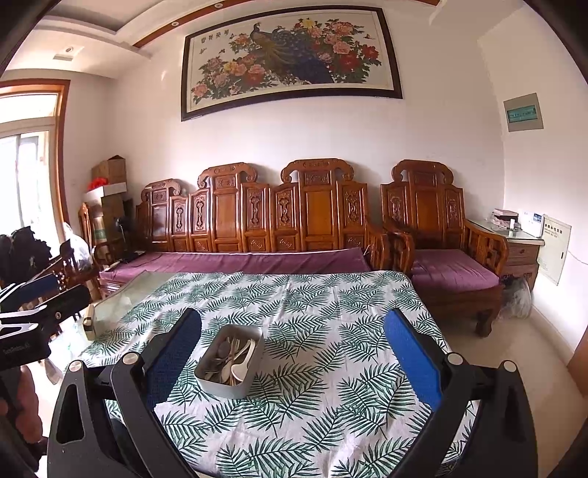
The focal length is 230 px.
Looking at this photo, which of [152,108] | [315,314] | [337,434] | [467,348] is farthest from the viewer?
[152,108]

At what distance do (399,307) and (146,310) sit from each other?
3.059 ft

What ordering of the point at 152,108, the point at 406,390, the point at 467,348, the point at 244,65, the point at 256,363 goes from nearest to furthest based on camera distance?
the point at 406,390 < the point at 256,363 < the point at 467,348 < the point at 244,65 < the point at 152,108

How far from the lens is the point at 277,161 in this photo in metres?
1.600

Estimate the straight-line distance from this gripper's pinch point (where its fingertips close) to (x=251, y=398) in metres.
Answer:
0.408

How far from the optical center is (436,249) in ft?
4.625

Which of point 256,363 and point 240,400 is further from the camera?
point 256,363

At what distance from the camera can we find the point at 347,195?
152.6 cm

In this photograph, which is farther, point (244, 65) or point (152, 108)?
point (152, 108)

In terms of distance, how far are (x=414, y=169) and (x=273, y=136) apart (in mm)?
1072

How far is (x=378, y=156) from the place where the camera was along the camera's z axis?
1.468 m

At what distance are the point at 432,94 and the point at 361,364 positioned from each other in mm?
1900

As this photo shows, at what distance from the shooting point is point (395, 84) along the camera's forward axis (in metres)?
1.241

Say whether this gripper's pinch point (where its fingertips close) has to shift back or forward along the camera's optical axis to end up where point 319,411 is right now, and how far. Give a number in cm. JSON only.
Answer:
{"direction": "forward", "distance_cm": 23.8}

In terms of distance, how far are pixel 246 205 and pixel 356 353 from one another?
137.9 cm

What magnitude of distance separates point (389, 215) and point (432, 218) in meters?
0.344

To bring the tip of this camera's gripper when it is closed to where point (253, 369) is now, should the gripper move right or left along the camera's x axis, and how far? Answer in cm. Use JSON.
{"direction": "left", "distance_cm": 9.2}

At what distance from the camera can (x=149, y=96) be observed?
5.065 ft

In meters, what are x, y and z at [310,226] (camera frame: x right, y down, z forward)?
(0.123, -0.154, 1.590)

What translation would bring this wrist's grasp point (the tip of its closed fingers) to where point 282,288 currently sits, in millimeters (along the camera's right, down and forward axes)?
(-44, 121, 758)

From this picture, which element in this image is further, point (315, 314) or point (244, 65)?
point (244, 65)

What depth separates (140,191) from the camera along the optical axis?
72.44 inches

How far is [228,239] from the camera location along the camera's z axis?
170.0cm

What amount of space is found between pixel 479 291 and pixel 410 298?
1.998 ft

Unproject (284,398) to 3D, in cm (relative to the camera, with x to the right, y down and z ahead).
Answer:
(-1.8, 32.0, 40.6)

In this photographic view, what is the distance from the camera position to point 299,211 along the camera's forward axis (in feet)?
5.232

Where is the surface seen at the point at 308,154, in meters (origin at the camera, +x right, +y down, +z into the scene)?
(0.112, -0.678, 1.553)
